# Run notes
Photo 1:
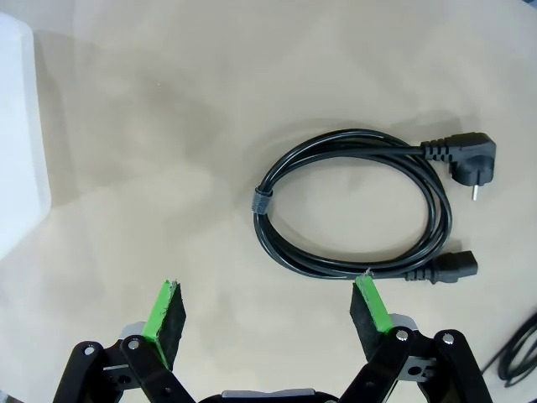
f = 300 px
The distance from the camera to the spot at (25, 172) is 186 mm.
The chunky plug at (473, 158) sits 170 mm from the camera.
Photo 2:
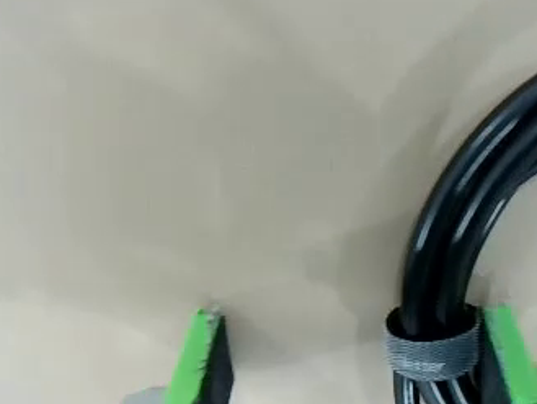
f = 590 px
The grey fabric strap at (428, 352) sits 128 mm from the camera.
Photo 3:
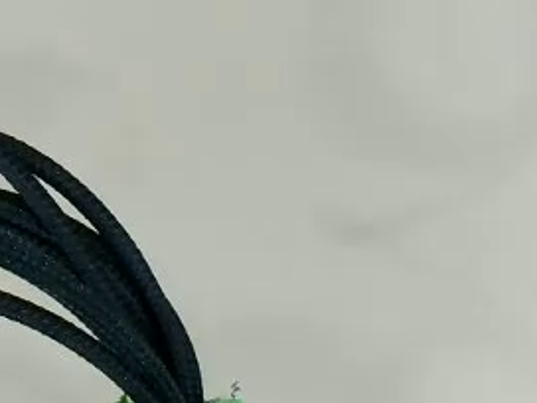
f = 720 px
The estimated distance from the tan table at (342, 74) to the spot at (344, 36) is 18 mm.
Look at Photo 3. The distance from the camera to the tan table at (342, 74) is 340 mm.
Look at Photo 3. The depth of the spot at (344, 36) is 333 mm.
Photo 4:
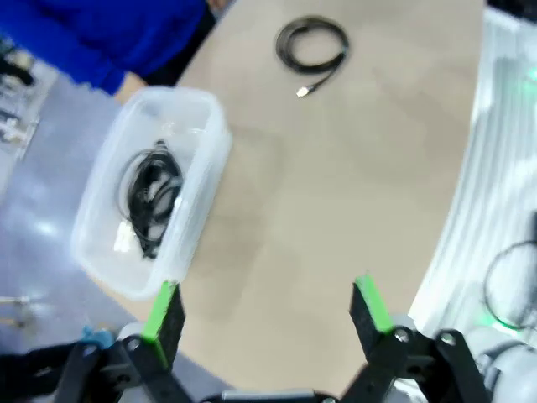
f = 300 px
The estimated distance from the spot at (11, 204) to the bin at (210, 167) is 2992 mm.
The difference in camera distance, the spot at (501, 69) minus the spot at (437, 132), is 119 mm.
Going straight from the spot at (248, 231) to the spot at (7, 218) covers 3087 mm.
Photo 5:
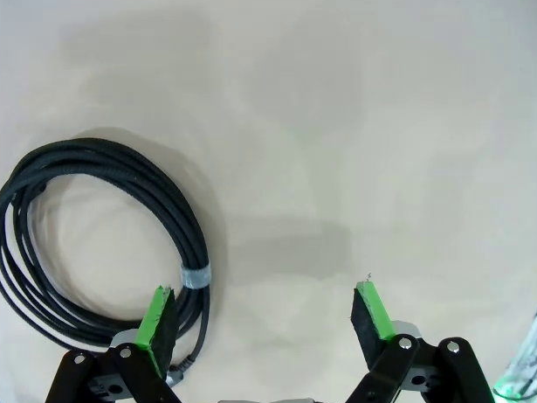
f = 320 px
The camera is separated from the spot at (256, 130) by 148 mm.
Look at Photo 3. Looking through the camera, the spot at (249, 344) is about 393 mm away.
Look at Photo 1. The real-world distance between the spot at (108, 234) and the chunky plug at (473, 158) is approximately 275 mm.
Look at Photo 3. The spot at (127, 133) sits 346 mm from the camera.
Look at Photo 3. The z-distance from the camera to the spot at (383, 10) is 330 mm.
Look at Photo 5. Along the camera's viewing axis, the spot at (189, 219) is 153 mm out.
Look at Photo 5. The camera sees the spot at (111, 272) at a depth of 173 mm.
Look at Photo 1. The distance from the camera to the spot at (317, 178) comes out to 204 mm.
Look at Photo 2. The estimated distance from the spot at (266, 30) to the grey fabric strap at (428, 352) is 80 mm.
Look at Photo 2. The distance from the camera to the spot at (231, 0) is 120 mm.
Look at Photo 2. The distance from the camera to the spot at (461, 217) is 120 mm.
